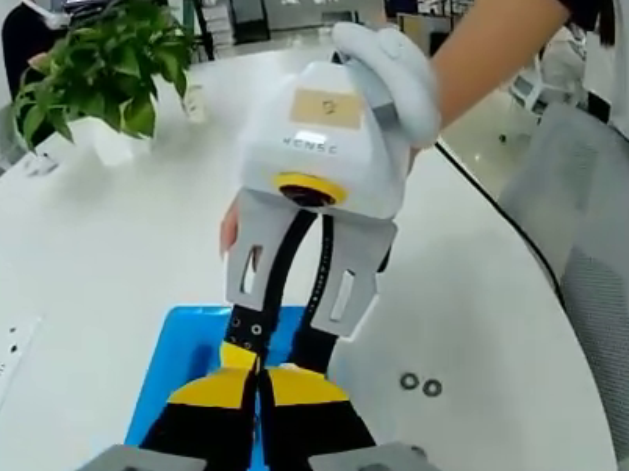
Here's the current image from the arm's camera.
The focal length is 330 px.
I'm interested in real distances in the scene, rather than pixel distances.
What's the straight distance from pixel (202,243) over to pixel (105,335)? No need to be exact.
Approximately 16 cm
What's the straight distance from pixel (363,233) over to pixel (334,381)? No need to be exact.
Approximately 14 cm
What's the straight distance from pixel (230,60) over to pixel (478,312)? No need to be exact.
Approximately 161 cm
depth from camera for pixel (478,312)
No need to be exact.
Approximately 28 cm
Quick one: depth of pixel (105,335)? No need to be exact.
Approximately 27 cm
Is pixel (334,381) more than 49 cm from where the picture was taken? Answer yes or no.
No
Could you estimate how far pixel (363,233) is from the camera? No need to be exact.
Approximately 17 cm
